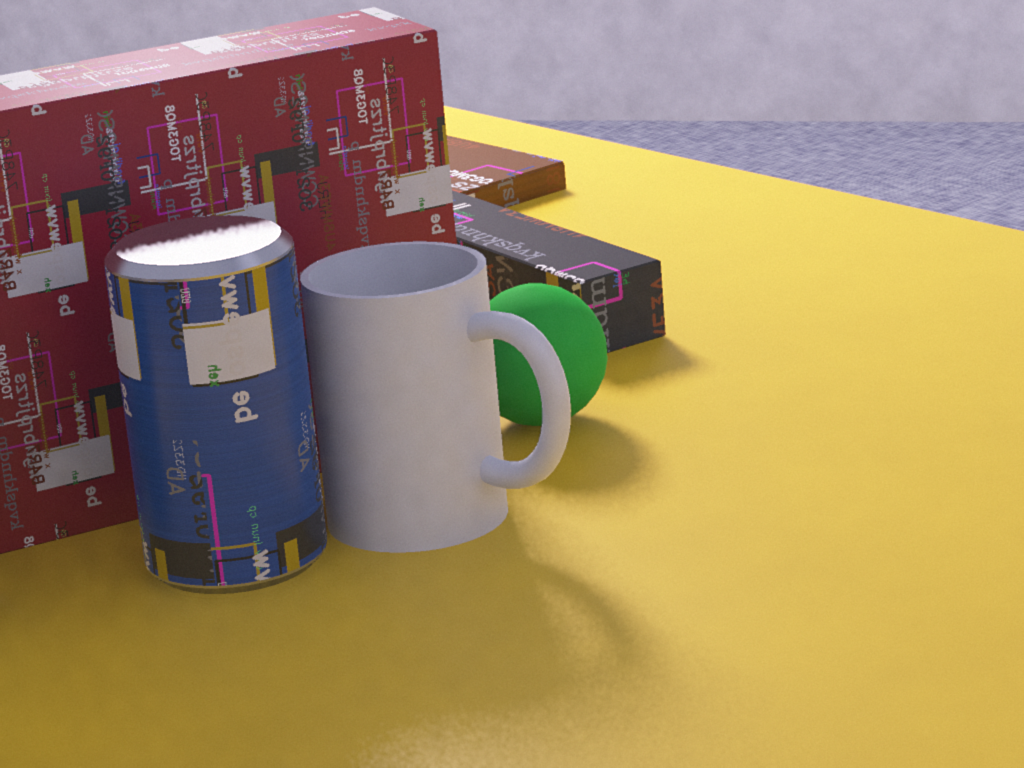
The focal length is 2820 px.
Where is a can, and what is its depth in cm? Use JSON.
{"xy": [217, 402], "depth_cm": 96.6}
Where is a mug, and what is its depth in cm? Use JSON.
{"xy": [418, 396], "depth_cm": 99.7}
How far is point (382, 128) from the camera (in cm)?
107.1
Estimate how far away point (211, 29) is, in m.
4.928
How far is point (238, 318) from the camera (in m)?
0.960
